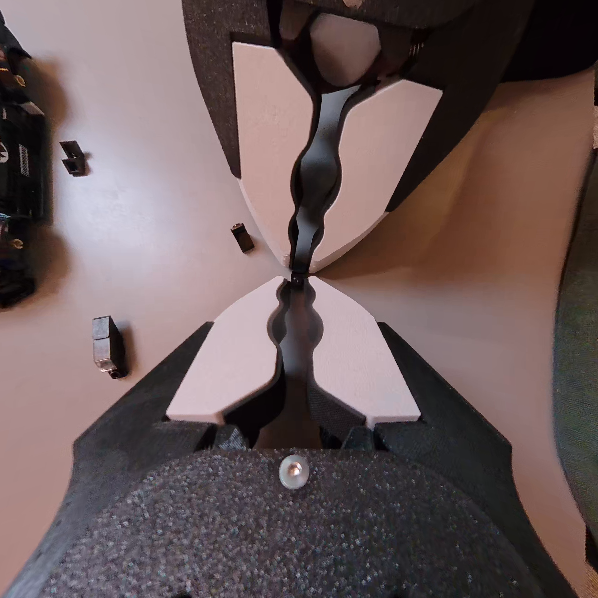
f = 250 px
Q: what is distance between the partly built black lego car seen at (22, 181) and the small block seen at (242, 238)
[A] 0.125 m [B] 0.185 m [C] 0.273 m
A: A
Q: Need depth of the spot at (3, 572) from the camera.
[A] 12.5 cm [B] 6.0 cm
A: A
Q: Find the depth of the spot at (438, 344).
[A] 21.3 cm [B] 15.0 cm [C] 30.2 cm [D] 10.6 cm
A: B
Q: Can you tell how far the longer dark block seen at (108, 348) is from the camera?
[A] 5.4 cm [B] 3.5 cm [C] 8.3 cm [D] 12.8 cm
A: D
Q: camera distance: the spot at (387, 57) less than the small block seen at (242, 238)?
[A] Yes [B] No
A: A
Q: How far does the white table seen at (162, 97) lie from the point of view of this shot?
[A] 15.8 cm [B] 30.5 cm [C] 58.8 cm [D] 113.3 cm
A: A
